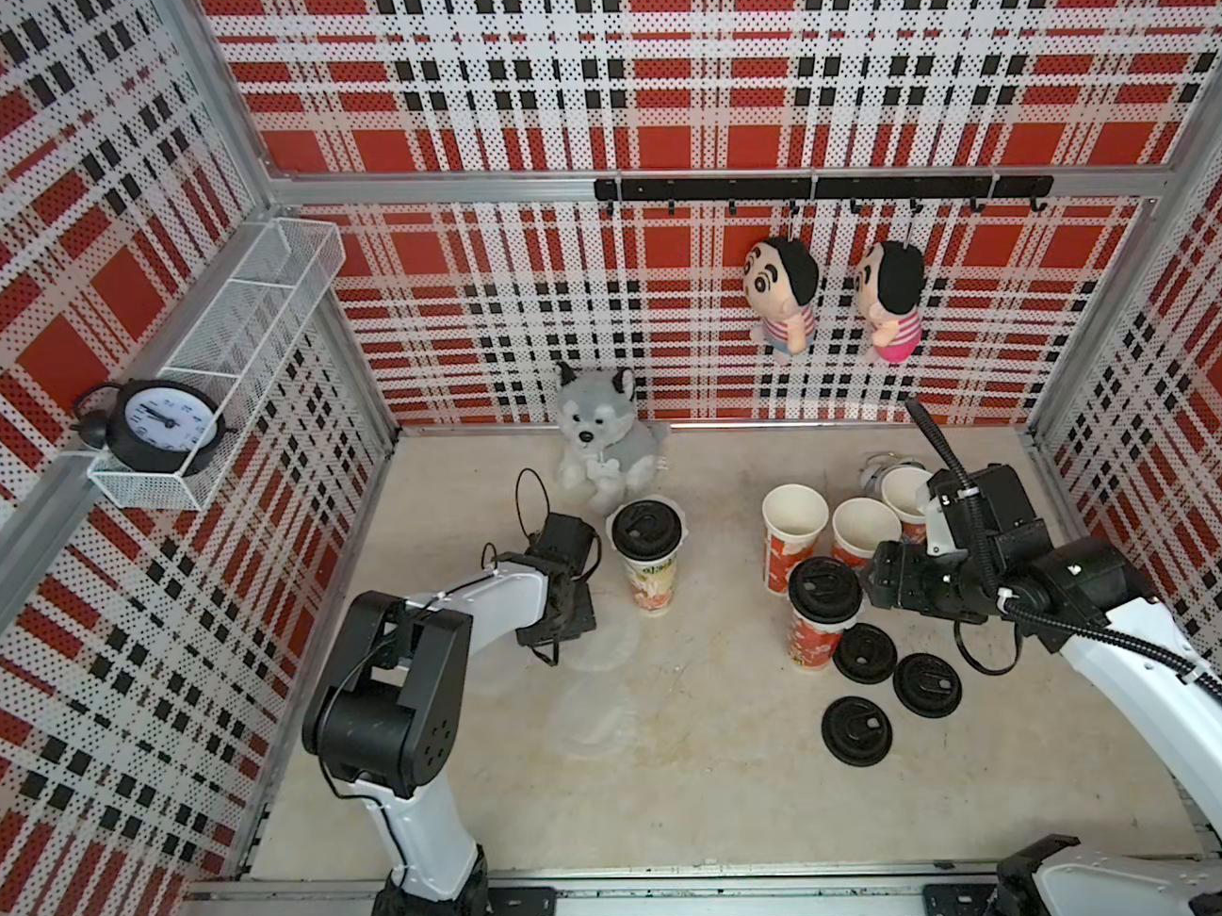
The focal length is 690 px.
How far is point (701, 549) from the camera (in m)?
1.104
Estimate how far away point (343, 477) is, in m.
1.139
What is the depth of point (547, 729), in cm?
89.1
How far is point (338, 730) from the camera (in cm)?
49.1
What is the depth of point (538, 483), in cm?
85.5
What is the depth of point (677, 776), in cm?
85.6
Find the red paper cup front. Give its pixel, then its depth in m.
(811, 644), 0.868 m
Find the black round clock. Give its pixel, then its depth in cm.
(159, 427), 65.3 cm
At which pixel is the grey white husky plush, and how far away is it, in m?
(609, 449), 1.044 m
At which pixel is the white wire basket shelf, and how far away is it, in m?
(179, 441), 0.654 m
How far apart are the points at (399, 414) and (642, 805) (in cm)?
81.8
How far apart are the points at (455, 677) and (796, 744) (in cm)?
52.0
